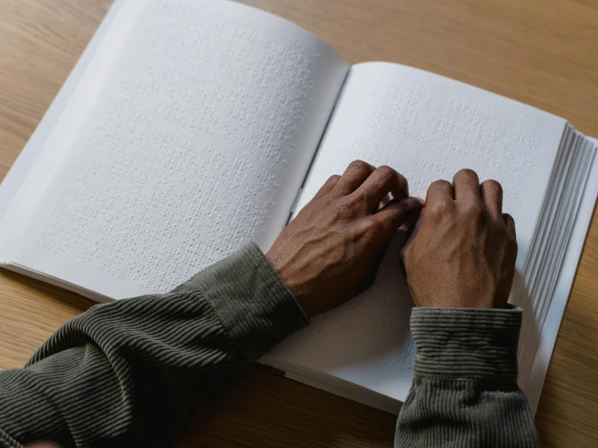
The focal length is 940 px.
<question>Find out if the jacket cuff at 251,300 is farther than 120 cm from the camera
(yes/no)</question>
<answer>No</answer>
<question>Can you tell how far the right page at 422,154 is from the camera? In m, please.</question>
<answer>It's about 0.890 m away.</answer>
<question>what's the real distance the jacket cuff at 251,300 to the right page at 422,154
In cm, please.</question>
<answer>Approximately 21.9 cm.</answer>
